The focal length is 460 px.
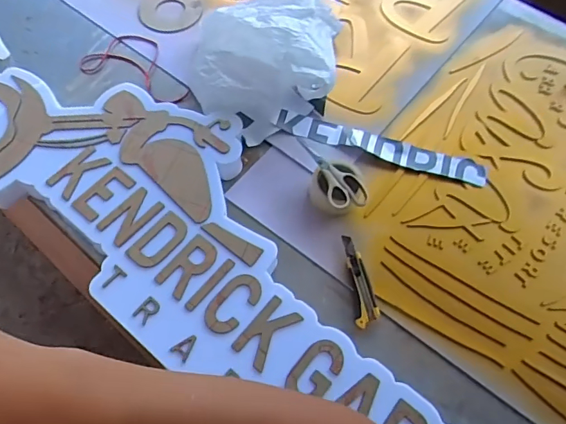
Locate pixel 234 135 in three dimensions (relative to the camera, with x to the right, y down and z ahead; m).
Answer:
(-0.097, -0.152, 0.909)

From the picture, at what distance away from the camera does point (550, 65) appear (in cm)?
113.1

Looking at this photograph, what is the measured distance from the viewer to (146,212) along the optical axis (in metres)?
0.82

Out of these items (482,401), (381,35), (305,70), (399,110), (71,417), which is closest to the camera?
(71,417)

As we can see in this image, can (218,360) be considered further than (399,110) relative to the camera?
No

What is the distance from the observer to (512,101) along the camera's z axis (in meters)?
1.07

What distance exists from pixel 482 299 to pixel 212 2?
3.110 feet

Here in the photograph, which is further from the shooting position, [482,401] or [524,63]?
[524,63]

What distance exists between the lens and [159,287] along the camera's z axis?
760 millimetres

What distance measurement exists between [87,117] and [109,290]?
0.38m

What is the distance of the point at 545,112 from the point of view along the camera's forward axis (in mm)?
1066

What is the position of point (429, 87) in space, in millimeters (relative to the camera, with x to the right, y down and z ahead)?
(342, -292, 1090)

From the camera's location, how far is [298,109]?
1.02m

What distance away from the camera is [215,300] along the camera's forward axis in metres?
0.76

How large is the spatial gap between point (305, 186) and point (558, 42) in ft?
2.57

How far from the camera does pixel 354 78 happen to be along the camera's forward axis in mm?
1080

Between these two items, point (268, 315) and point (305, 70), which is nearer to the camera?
point (268, 315)

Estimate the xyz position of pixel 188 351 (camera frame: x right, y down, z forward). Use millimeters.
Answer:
(-150, 219, 716)

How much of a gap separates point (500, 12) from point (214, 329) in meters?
1.08

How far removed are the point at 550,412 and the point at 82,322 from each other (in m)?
1.33

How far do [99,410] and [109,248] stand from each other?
58.1cm

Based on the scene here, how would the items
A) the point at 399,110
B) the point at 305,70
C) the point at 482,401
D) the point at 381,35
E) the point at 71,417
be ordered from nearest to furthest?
the point at 71,417 → the point at 482,401 → the point at 305,70 → the point at 399,110 → the point at 381,35

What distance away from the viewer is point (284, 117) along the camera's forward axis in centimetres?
100.7
